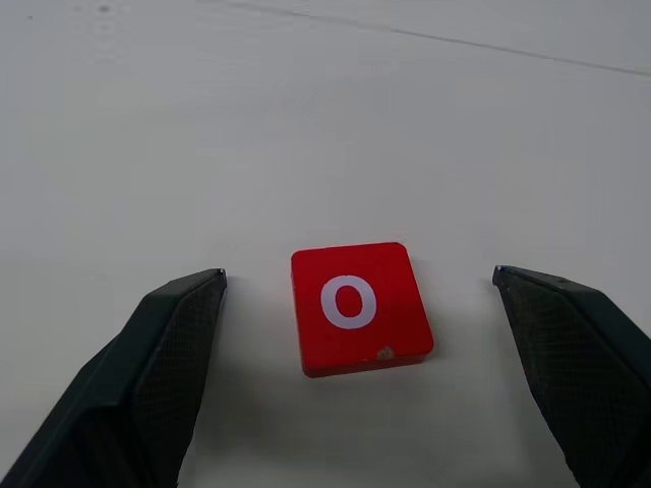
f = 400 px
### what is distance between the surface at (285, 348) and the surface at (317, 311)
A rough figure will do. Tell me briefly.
Around 15 mm.

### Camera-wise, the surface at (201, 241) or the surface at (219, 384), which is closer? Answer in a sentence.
The surface at (219, 384) is closest.

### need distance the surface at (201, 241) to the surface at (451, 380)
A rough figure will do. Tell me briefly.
Approximately 82 mm.

